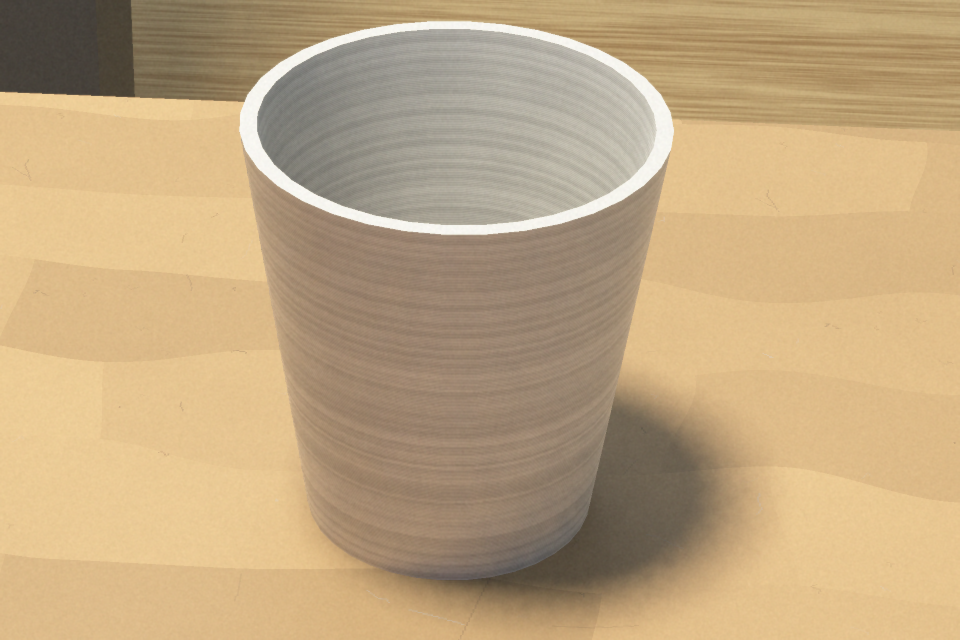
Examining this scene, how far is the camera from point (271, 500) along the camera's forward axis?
0.606 metres

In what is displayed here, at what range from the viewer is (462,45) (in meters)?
0.596

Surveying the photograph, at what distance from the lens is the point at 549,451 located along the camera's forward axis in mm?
573

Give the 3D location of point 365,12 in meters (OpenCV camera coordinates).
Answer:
(-0.092, -0.246, 2.575)

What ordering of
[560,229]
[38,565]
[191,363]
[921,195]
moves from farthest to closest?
[921,195], [191,363], [38,565], [560,229]

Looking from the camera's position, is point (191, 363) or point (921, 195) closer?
point (191, 363)

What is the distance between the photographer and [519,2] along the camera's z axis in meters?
2.596

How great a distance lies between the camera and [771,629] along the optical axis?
22.70 inches

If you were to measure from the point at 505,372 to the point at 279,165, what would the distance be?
0.197 ft

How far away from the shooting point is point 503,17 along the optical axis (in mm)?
2573

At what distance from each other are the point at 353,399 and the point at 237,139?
16.9cm

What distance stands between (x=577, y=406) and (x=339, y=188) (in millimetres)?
65

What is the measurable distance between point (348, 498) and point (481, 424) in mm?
34

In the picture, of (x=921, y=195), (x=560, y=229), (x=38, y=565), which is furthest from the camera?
(x=921, y=195)

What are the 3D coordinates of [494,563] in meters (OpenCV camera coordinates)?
(0.003, 0.044, 0.585)

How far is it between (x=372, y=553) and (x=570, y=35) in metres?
1.983

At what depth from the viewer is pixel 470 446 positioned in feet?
1.853

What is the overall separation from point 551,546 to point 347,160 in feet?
0.265

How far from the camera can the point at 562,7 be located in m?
2.590

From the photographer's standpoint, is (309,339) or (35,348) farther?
(35,348)

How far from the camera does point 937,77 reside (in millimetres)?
2505

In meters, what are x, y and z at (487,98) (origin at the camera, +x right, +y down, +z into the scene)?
(0.001, -0.041, 0.600)
